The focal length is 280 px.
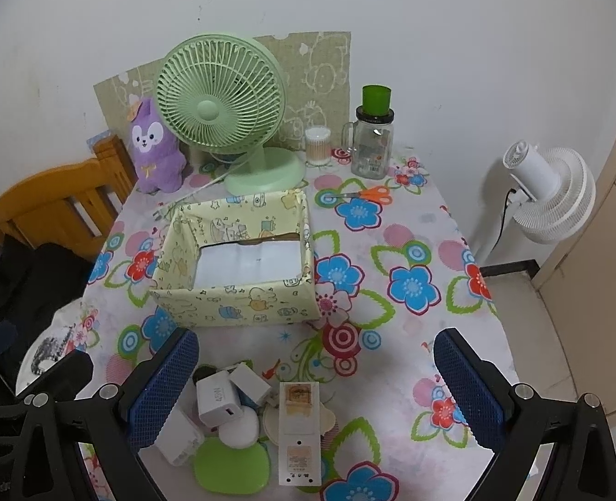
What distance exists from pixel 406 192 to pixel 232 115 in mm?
354

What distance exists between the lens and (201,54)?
29.6 cm

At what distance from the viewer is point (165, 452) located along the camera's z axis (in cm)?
25.5

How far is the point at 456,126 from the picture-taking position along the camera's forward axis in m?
0.609

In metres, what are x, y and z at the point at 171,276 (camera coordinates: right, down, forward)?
(-0.182, 0.034, 0.346)

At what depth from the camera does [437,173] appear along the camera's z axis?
72.6 cm

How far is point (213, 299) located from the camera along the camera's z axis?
0.995ft

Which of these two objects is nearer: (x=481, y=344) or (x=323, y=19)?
(x=481, y=344)

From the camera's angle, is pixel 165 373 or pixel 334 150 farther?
pixel 334 150

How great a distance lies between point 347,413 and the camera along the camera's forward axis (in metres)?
0.288

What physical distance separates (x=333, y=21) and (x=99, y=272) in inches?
26.66

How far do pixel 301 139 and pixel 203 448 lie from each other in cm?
63.5

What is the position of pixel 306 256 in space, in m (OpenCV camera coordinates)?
(-0.001, 0.006, 0.315)

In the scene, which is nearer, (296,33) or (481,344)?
(481,344)

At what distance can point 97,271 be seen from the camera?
0.450 meters

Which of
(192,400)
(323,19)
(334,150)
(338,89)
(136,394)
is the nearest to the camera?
(136,394)

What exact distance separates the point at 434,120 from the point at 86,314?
86.4 cm

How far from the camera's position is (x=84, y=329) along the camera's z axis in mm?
367

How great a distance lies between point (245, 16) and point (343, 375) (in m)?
0.637

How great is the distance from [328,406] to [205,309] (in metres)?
0.186

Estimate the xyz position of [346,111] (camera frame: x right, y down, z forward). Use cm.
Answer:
(8.6, -31.6, 58.6)

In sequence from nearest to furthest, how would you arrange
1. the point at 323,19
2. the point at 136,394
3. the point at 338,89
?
the point at 136,394, the point at 323,19, the point at 338,89

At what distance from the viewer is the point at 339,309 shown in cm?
37.9
